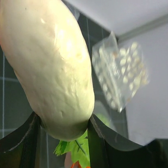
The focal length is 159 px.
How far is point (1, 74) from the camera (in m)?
0.329
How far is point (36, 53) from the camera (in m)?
0.091
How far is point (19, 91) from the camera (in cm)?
35.5
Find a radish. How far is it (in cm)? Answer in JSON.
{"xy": [49, 68], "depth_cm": 9.6}
